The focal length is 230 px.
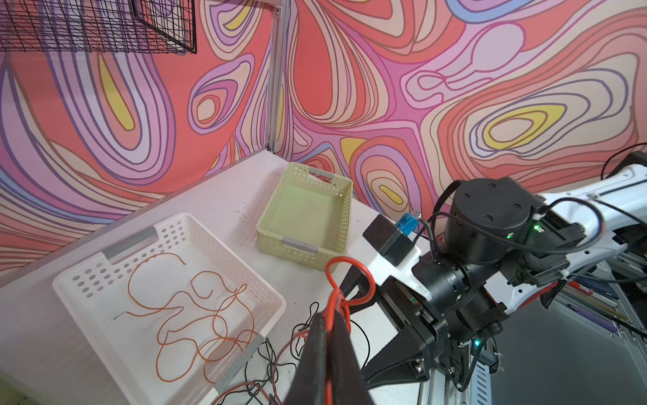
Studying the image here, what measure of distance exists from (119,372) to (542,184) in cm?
90.3

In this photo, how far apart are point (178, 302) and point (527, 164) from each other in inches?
33.24

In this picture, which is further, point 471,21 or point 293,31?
point 293,31

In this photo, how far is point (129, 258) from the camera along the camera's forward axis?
42.0 centimetres

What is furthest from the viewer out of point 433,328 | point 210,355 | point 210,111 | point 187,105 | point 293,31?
point 293,31

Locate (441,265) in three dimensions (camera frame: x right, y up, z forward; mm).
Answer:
(125, -68, 244)

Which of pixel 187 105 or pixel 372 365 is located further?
pixel 187 105

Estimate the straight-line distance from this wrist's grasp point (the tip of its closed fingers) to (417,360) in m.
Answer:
0.17

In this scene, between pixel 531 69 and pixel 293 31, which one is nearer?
pixel 531 69

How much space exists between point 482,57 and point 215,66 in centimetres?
66.2

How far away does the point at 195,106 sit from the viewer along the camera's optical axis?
23.95 inches

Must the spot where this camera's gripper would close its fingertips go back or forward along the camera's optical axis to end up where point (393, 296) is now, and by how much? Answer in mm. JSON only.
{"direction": "forward", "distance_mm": 136}

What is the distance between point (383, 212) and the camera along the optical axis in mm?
841

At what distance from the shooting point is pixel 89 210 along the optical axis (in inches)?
19.37

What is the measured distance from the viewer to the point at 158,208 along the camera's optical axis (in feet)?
1.89

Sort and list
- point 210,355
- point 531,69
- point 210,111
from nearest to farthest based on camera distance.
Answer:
point 210,355 → point 531,69 → point 210,111

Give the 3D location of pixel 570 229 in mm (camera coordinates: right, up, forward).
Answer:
(270, -32, 249)

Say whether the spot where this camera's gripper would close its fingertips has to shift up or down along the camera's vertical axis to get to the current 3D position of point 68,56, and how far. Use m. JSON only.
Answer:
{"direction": "up", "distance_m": 0.272}

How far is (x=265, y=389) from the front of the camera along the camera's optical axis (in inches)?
14.59

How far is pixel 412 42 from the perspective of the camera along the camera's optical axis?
56.7cm

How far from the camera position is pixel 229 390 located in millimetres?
354

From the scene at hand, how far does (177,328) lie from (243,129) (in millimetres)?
591

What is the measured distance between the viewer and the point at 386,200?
2.658 ft

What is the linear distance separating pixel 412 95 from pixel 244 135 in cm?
56.6

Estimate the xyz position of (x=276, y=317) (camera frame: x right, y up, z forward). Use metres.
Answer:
(-0.081, -0.183, 0.375)

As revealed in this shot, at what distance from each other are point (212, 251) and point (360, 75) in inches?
23.16

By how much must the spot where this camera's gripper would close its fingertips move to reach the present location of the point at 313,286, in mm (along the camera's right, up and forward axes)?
(-26, -138, 427)
